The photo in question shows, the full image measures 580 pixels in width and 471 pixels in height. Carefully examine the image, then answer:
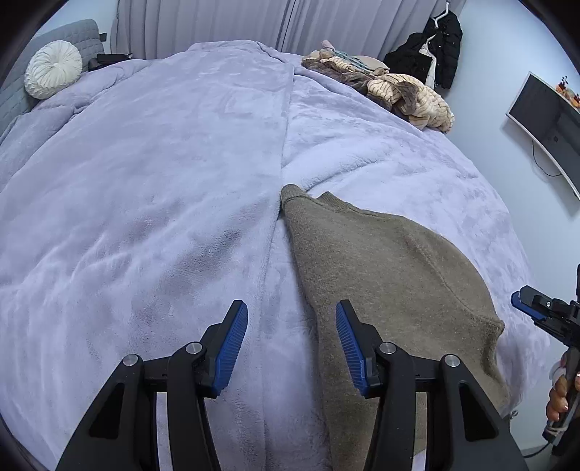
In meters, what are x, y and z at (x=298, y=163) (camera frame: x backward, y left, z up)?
(-0.327, -0.010, 0.130)

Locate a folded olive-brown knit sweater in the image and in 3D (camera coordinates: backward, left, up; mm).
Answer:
(392,261), at (-199, -95, -13)

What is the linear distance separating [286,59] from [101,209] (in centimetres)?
117.8

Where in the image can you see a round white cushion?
[52,69]

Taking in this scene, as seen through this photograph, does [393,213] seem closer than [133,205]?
No

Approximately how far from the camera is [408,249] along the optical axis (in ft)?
0.721

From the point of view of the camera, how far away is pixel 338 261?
180 mm

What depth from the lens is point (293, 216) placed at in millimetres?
243

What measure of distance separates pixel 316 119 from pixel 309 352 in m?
0.437

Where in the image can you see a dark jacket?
(435, 47)

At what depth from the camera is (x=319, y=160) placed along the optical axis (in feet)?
1.111

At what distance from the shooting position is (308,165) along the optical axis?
32.5 cm

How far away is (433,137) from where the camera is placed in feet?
2.018

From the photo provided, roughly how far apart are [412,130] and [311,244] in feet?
1.912

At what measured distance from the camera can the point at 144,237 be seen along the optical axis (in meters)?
0.197

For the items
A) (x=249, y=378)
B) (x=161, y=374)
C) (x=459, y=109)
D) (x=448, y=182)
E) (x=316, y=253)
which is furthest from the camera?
(x=459, y=109)

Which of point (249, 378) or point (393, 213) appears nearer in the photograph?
point (249, 378)

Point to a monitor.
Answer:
[547,123]

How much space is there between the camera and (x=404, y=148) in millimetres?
445

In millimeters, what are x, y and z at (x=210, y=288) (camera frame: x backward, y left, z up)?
(-192, 74, -37)

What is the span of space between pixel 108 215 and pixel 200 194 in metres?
0.119
